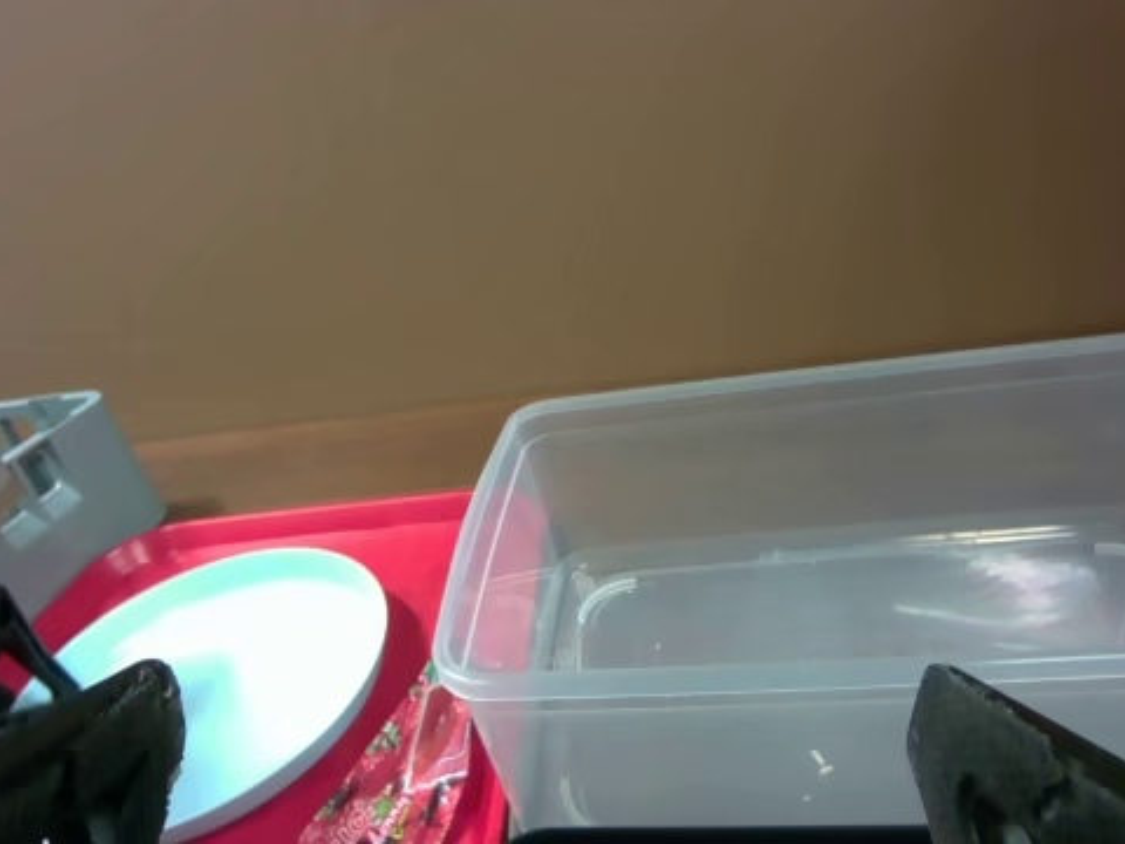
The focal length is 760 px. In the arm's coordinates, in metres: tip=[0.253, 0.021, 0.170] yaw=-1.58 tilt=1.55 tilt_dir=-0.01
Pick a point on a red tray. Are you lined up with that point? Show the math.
Red tray: at (394, 535)
Where the gripper would land if lowered straight down: below the picture
Offset right in the picture ≈ -0.128 m
Offset up in the picture ≈ 0.321 m
Picture right, in the arm's axes = (cos(yaw), sin(yaw)) = (cos(-1.58), sin(-1.58)) = (-0.009, -1.000)
Picture up, in the arm's axes = (-sin(yaw), cos(yaw)) = (1.000, -0.009)
Move = offset right · picture right + offset up · picture up = -0.128 · (-0.009, -1.000) + 0.321 · (1.000, -0.009) = (0.322, 0.125) m
New position = tip + move = (0.253, 0.021) + (0.322, 0.125) = (0.575, 0.146) m
Distance to move = √(0.322² + 0.125²) = 0.345 m
Lined up (within 0.02 m)? 0.345 ≥ 0.02, so no
